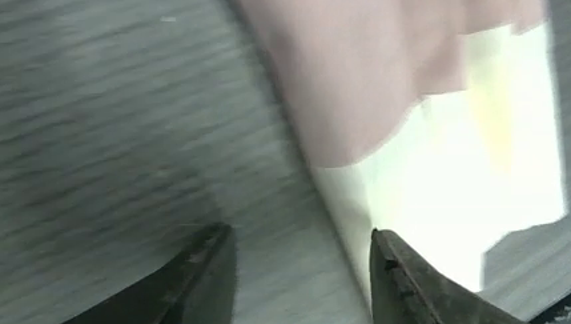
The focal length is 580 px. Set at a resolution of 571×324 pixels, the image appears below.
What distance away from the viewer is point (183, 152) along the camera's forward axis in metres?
0.140

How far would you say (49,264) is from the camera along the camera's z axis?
0.437ft

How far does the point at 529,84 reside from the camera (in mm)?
176

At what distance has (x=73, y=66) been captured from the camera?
0.405ft

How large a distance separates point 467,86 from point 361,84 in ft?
0.136

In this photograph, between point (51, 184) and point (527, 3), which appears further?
point (527, 3)

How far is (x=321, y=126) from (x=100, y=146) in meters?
0.053

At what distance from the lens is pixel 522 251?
21.5 centimetres

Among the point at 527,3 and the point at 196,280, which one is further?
the point at 527,3

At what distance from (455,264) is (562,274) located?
7.6 centimetres

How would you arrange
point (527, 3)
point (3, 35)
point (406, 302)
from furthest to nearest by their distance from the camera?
point (527, 3) → point (3, 35) → point (406, 302)

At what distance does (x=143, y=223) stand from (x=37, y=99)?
0.124 ft

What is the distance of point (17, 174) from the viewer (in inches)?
4.90

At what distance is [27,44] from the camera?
11.8cm

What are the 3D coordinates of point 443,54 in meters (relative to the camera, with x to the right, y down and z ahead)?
(0.044, -0.030, 0.158)

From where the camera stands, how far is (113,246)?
139 mm

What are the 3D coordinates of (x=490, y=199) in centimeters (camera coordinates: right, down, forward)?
(6.7, 1.2, 18.5)

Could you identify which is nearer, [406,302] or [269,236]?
[406,302]

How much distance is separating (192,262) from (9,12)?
6.1cm

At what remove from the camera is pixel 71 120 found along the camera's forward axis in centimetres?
12.6

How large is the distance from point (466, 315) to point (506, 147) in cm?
10.8

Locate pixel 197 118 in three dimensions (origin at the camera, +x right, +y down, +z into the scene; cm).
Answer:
(-2.1, -1.1, 13.9)

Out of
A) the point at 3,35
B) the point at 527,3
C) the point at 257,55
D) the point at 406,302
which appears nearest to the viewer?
the point at 406,302
